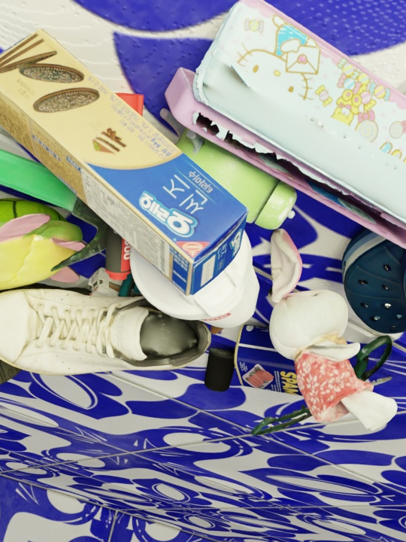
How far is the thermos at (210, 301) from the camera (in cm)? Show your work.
Opposite edges: (133, 280), (258, 280)
Actual span parallel to the image plane: about 11.0 cm
Span in pixels = 258 - 133 = 125 px
Focal length: about 690 px
Depth = focal length * actual span / span in pixels = 690 * 11.0 / 125 = 60.7 cm
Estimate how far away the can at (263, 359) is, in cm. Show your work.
Opposite edges: (266, 327), (266, 389)
Actual span parallel to the image plane: about 7.8 cm
Span in pixels = 389 - 327 = 62 px
Depth = focal length * actual span / span in pixels = 690 * 7.8 / 62 = 86.8 cm
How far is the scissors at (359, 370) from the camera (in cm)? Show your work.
Opposite edges: (252, 434), (392, 349)
Actual span parallel to the image plane: about 20.3 cm
Span in pixels = sqrt((392 - 252)^2 + (434 - 349)^2) = 164 px
Depth = focal length * actual span / span in pixels = 690 * 20.3 / 164 = 85.4 cm
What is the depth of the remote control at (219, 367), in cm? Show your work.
Opposite edges: (222, 348), (216, 391)
Actual span parallel to the image plane: about 6.2 cm
Span in pixels = sqrt((222 - 216)^2 + (391 - 348)^2) = 43 px
Depth = focal length * actual span / span in pixels = 690 * 6.2 / 43 = 99.5 cm
